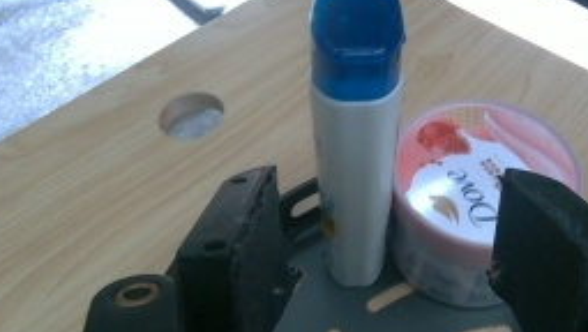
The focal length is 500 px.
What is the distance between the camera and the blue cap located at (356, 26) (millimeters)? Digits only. 169
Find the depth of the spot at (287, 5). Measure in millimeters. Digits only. 474
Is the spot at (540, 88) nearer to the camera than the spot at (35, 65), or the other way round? spot at (540, 88)
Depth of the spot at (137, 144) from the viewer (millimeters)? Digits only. 381
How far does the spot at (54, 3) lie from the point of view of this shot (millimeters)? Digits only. 1620
